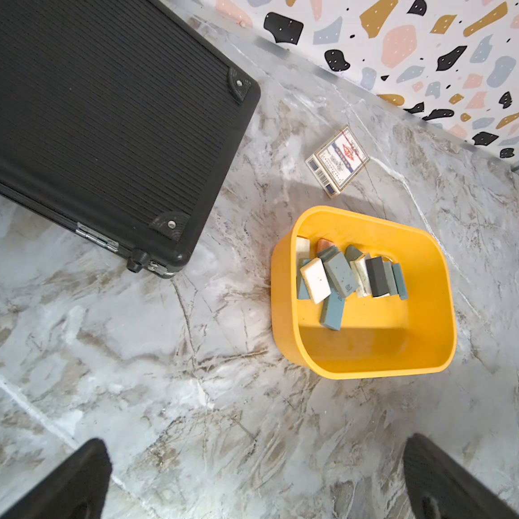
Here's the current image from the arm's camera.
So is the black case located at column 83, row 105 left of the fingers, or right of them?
left

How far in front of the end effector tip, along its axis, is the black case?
~19.9 centimeters

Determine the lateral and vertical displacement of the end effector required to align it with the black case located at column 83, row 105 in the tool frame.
left: 13.2 centimeters, up: 9.5 centimeters

